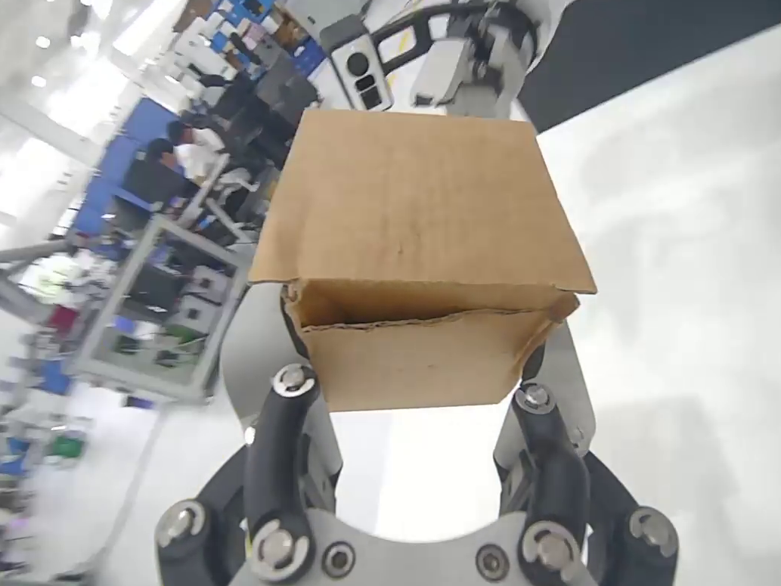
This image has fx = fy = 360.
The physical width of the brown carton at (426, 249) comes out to 3.4 in.
